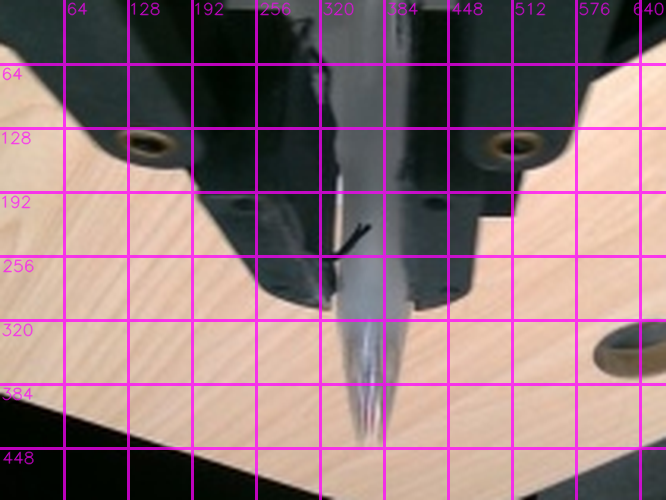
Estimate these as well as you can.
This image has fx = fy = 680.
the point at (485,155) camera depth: 72 mm.
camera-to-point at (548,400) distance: 356 mm.
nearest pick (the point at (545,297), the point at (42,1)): The point at (42,1).
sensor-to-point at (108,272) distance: 306 mm.
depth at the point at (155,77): 65 mm.
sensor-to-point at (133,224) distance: 282 mm.
